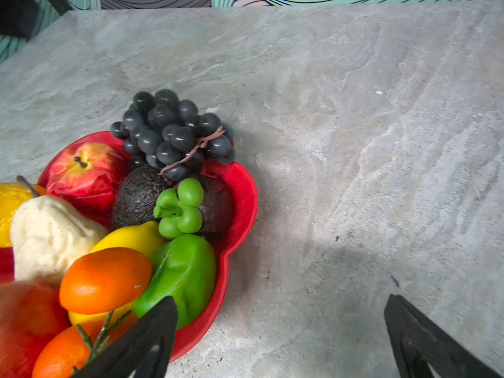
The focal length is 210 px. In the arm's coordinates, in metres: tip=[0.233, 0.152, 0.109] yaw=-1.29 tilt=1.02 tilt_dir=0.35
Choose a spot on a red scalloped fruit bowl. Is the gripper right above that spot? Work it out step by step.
Red scalloped fruit bowl: pixel (245, 203)
Going straight down, the gripper lands at: (291, 315)
Error right in the picture: about -0.037 m
Error up in the picture: about 0.084 m
Picture right, in the arm's axes = (cos(yaw), sin(yaw)) = (cos(-1.29), sin(-1.29)) = (0.277, -0.961)
Picture up, in the arm's axes = (-sin(yaw), cos(yaw)) = (0.961, 0.277)
Move = error right * picture right + error up * picture up = -0.037 * (0.277, -0.961) + 0.084 * (0.961, 0.277) = (0.070, 0.059) m
Goal = tip + move = (0.233, 0.152) + (0.070, 0.059) = (0.303, 0.211) m
Length of the move = sqrt(0.070^2 + 0.059^2) = 0.092 m
Lined up (within 0.02 m)? 0.092 >= 0.02, so no
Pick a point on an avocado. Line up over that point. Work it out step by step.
Avocado: pixel (143, 185)
Going straight down, the gripper lands at: (291, 315)
Error right in the picture: about -0.131 m
Error up in the picture: about 0.097 m
Picture right, in the arm's axes = (cos(yaw), sin(yaw)) = (cos(-1.29), sin(-1.29)) = (0.277, -0.961)
Picture up, in the arm's axes = (-sin(yaw), cos(yaw)) = (0.961, 0.277)
Move = error right * picture right + error up * picture up = -0.131 * (0.277, -0.961) + 0.097 * (0.961, 0.277) = (0.057, 0.153) m
Goal = tip + move = (0.233, 0.152) + (0.057, 0.153) = (0.290, 0.305) m
Length of the move = sqrt(0.057^2 + 0.153^2) = 0.163 m
Lined up to begin with (within 0.02 m)? 0.163 >= 0.02, so no
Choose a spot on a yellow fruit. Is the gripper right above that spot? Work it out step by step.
Yellow fruit: pixel (140, 238)
Going straight down, the gripper lands at: (291, 315)
Error right in the picture: about -0.119 m
Error up in the picture: about 0.051 m
Picture right, in the arm's axes = (cos(yaw), sin(yaw)) = (cos(-1.29), sin(-1.29)) = (0.277, -0.961)
Picture up, in the arm's axes = (-sin(yaw), cos(yaw)) = (0.961, 0.277)
Move = error right * picture right + error up * picture up = -0.119 * (0.277, -0.961) + 0.051 * (0.961, 0.277) = (0.016, 0.128) m
Goal = tip + move = (0.233, 0.152) + (0.016, 0.128) = (0.249, 0.280) m
Length of the move = sqrt(0.016^2 + 0.128^2) = 0.129 m
Lined up (within 0.02 m)? 0.129 >= 0.02, so no
